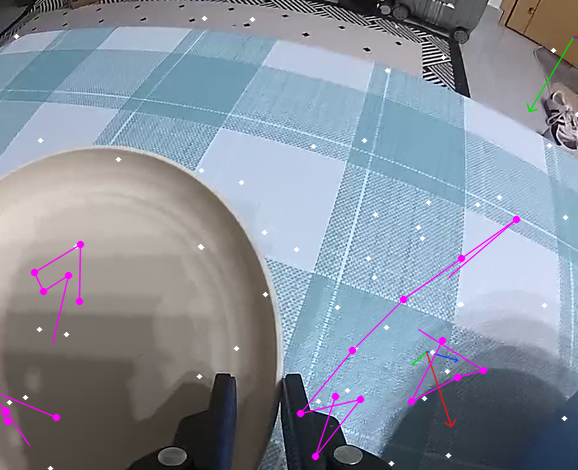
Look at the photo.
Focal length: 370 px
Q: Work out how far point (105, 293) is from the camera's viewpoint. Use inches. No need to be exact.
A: The distance from the camera to point (105, 293) is 7 inches.
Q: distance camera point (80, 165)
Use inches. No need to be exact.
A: The estimated depth of point (80, 165) from the camera is 7 inches.
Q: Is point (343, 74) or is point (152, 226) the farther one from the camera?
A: Between point (152, 226) and point (343, 74), the one that lies farther from the camera is point (343, 74).
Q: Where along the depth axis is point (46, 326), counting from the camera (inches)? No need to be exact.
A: The distance from the camera to point (46, 326) is 6 inches.
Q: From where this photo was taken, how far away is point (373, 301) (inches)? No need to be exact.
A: From where the picture was taken, point (373, 301) is about 6 inches away.
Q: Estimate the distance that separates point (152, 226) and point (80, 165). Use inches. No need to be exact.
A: The segment joining point (152, 226) and point (80, 165) has a length of 2 inches.
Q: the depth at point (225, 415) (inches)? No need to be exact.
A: From the look of it, point (225, 415) is 3 inches from the camera.
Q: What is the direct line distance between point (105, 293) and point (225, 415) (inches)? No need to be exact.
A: Point (225, 415) lies at a distance from point (105, 293) of about 4 inches.
